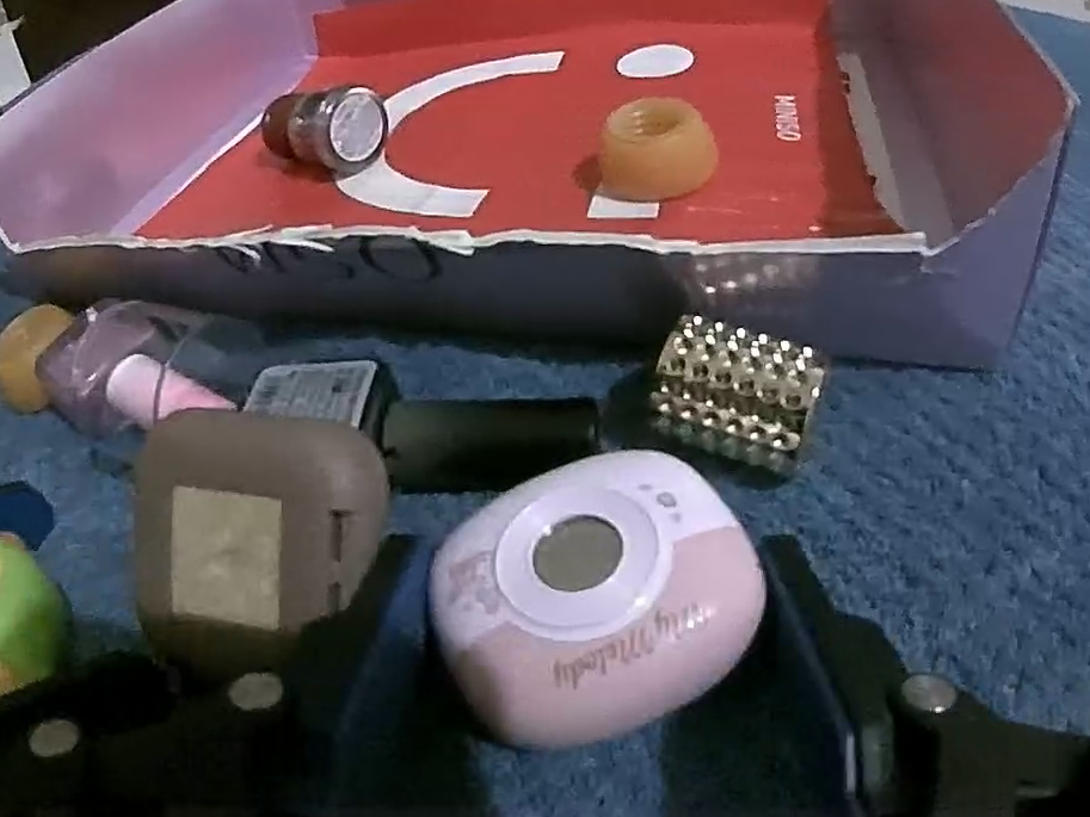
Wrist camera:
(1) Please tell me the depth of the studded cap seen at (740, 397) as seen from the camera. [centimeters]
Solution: Approx. 13.0 cm
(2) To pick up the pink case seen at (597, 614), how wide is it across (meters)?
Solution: Approx. 0.050 m
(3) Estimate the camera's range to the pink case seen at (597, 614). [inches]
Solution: Approx. 3.9 in
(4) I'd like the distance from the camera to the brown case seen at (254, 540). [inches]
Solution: Approx. 4.1 in
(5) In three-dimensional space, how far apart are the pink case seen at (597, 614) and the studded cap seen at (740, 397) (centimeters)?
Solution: Approx. 5.0 cm
